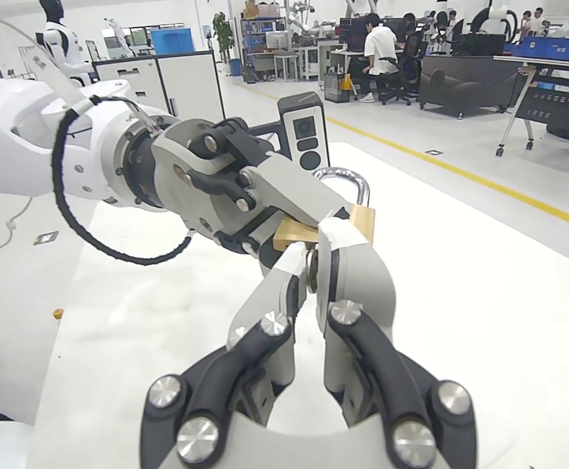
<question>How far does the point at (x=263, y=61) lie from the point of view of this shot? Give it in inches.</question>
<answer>roughly 223.9 in</answer>
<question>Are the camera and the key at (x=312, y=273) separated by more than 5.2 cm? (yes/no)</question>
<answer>yes</answer>
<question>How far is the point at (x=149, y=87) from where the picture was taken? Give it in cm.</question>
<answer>roughly 210.2 cm</answer>
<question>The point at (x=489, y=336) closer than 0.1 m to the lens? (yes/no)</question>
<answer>no</answer>
